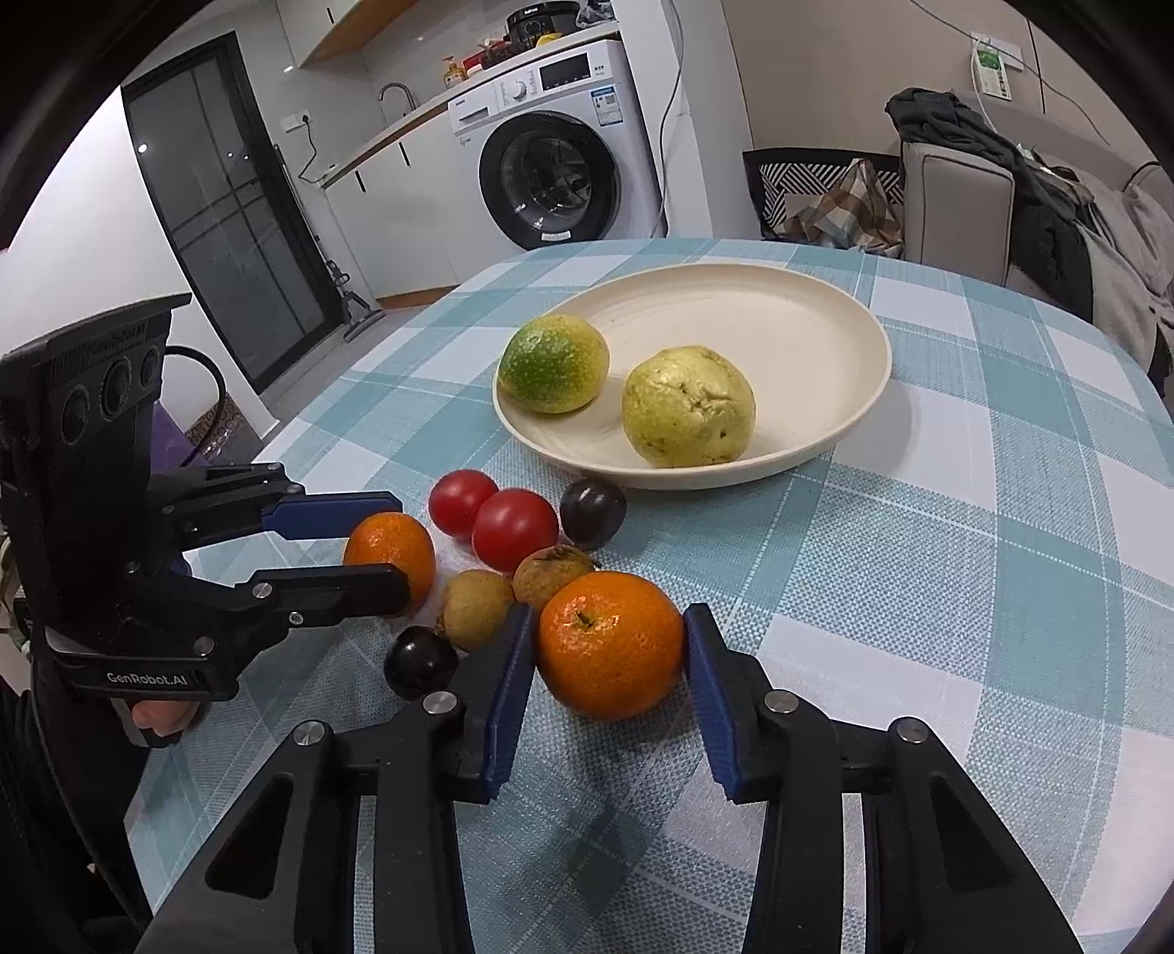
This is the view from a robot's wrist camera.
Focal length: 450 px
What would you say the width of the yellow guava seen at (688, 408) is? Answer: Probably around 1.9 inches.
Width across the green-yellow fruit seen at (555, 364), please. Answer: Around 2.0 inches, I'd say.
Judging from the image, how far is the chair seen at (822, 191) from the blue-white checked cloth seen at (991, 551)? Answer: Estimated: 59.4 inches.
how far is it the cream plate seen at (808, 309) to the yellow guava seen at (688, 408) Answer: 5.7 inches or so.
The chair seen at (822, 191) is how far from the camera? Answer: Around 42.0 inches.
